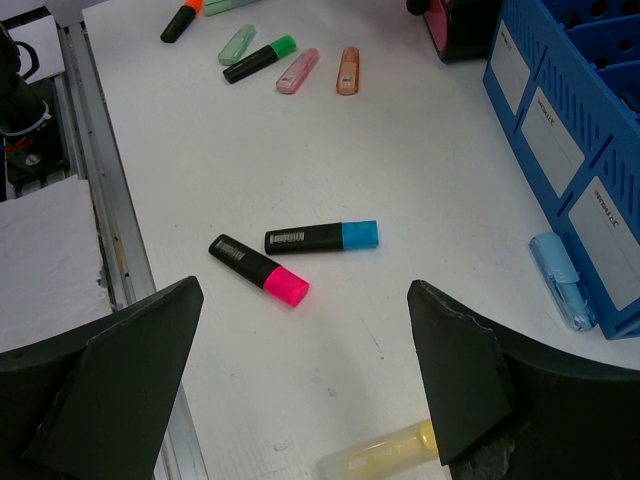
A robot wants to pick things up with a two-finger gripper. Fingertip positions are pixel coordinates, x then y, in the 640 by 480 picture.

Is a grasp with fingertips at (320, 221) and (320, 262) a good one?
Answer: Yes

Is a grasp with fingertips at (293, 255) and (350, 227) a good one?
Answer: No

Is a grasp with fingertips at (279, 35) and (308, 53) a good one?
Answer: No

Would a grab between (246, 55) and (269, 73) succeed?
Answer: Yes

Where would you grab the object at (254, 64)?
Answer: [[245, 53], [272, 74]]

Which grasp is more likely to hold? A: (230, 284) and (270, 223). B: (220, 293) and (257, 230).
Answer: B

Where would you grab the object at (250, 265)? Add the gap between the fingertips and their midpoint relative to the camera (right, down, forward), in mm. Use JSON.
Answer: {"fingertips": [[262, 305], [292, 260]], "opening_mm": 50, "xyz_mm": [-38, 33, 351]}

